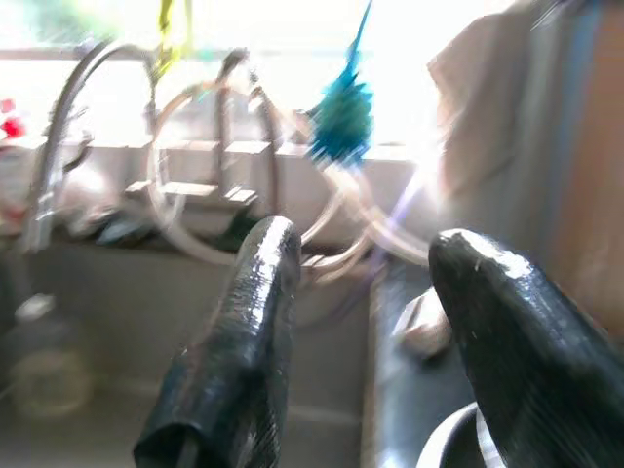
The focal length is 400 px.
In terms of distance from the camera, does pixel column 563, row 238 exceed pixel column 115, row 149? nope
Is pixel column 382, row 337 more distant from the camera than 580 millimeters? nope
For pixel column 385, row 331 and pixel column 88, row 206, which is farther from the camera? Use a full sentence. Of the two, pixel column 385, row 331 and pixel column 88, row 206, the farther is pixel column 88, row 206.
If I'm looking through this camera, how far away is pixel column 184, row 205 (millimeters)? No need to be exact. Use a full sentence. The distance between the lens and pixel column 184, row 205 is 508 millimeters.
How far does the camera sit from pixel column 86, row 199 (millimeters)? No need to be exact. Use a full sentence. Relative to the camera, pixel column 86, row 199 sits at a depth of 597 millimeters.
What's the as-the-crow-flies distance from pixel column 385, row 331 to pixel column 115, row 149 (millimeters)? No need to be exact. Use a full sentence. Pixel column 115, row 149 lies at a distance from pixel column 385, row 331 of about 479 millimeters.
